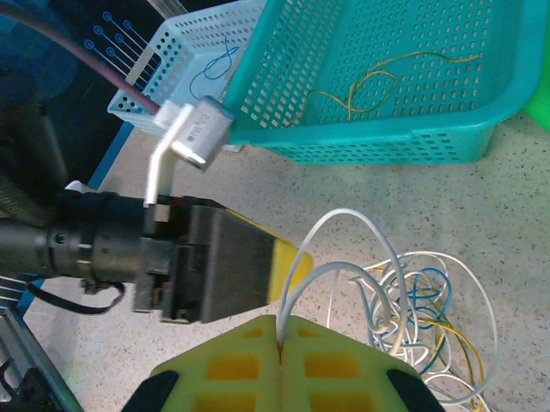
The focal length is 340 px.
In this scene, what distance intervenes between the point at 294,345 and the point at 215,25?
59.7 centimetres

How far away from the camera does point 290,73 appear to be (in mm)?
395

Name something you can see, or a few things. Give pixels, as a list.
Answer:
- white cable [344,212]

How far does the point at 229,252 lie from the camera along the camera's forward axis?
0.559 feet

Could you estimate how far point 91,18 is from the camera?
0.671 metres

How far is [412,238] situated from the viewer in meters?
0.290

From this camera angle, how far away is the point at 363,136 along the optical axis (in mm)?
230

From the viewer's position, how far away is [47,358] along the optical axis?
50.7cm

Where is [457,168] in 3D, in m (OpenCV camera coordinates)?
(0.160, -0.036, 0.294)

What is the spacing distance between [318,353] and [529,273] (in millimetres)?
237

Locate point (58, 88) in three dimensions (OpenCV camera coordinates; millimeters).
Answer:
(-427, -236, 651)

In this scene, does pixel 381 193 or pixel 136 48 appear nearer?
pixel 381 193

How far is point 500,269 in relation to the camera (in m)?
0.246

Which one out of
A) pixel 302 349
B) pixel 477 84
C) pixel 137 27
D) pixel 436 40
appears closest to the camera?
pixel 302 349

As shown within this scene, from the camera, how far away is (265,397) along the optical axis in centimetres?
5.6

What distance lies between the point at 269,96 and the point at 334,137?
0.518 feet

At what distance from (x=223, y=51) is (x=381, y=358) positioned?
0.632 meters

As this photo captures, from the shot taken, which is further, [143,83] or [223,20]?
[143,83]
